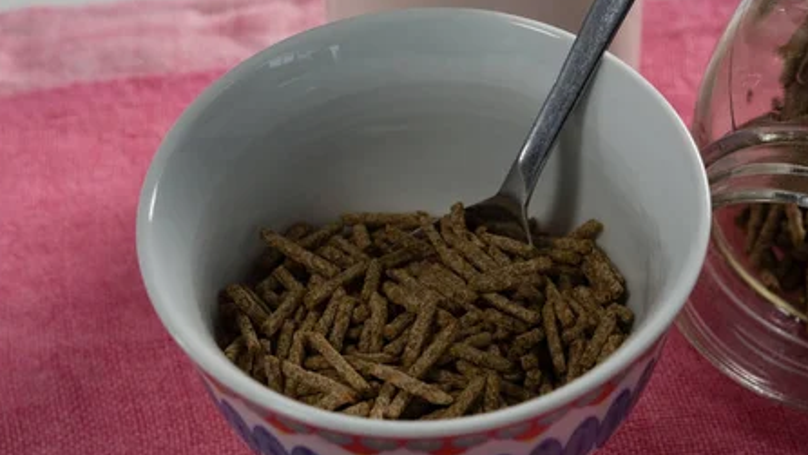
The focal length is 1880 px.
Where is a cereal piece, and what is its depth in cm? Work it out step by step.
Position in the image: (406, 383)
Opposite edges: (361, 363), (452, 403)
Span in the image = sqrt((452 - 361)^2 + (403 - 363)^2) = 99 px
True span ≈ 2.1 cm
Depth = focal length * true span / span in the image = 1880 * 2.1 / 99 = 39.9 cm
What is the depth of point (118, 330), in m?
0.46
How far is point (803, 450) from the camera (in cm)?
42.6
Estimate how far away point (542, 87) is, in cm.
42.1
